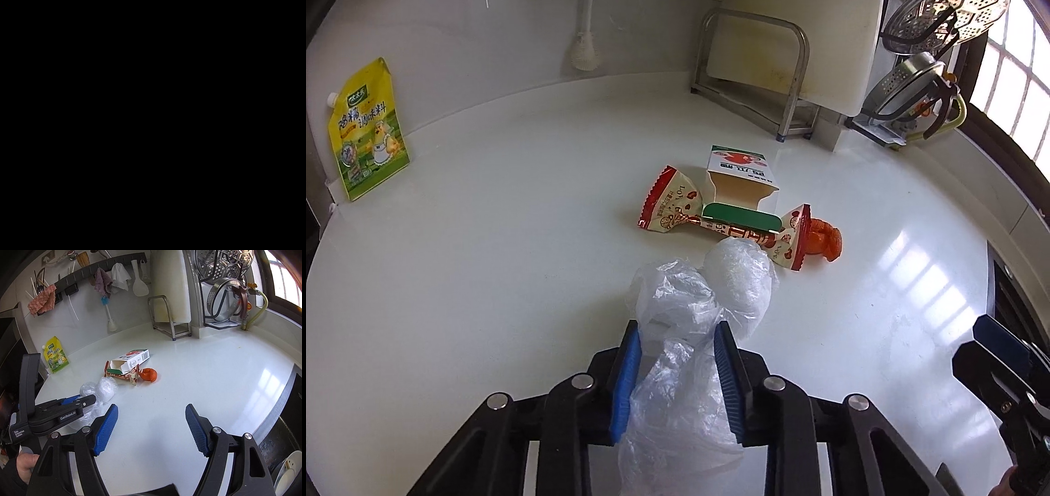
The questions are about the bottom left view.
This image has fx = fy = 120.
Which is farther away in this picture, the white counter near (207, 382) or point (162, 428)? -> The white counter near (207, 382) is farther.
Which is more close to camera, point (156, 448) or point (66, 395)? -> Point (156, 448), by the look of it.
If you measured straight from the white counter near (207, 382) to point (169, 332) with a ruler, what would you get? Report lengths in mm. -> Somewhere around 273mm.
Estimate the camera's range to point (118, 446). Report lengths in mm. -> About 155mm from the camera.
